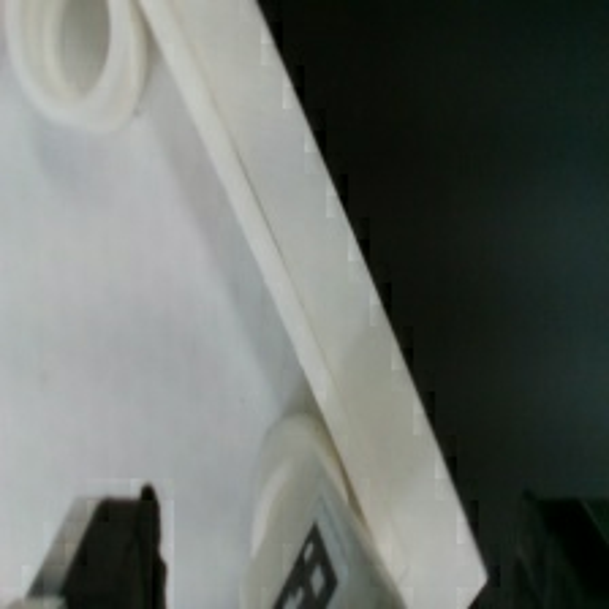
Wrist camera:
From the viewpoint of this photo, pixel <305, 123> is 12.9 cm away.
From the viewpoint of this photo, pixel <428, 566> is 14.4 cm away.
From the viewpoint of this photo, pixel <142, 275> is 15.3 cm away.
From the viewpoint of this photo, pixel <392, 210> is 16.0 cm away.
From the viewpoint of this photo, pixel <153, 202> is 15.1 cm away.
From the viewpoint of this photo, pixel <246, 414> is 16.0 cm away.
